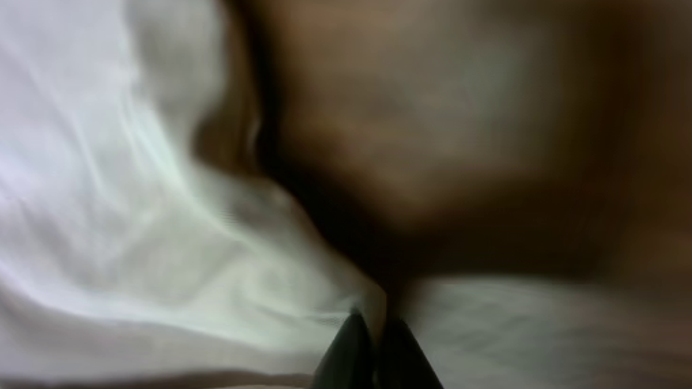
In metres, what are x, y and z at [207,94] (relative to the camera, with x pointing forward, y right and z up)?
(0.107, -0.033, 0.024)

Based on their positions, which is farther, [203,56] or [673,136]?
[203,56]

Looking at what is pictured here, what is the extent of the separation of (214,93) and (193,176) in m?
0.022

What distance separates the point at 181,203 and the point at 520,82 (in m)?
0.090

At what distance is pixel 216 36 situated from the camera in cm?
10.3

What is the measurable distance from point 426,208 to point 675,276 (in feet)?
0.174

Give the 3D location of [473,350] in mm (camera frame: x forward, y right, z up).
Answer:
(112, 33, -40)

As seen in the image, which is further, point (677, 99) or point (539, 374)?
point (539, 374)

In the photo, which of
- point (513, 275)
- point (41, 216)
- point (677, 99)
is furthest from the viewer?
point (41, 216)

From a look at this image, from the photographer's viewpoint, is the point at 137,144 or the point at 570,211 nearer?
the point at 570,211

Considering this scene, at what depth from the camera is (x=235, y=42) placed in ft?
0.337

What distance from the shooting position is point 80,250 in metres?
0.145

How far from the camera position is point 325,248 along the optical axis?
0.372ft

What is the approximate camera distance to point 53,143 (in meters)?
0.134

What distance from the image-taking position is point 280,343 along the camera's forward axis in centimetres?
12.8

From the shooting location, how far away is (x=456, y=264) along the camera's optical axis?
0.105 metres

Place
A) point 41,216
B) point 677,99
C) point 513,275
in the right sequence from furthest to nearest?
point 41,216 > point 513,275 > point 677,99

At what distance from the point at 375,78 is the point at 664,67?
0.180ft

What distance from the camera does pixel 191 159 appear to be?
0.112 meters

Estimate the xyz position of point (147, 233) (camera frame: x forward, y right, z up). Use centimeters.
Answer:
(13.0, -5.6, -1.1)

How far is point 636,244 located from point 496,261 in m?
0.029

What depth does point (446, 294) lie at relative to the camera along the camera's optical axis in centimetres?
10.9

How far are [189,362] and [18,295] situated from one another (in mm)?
73
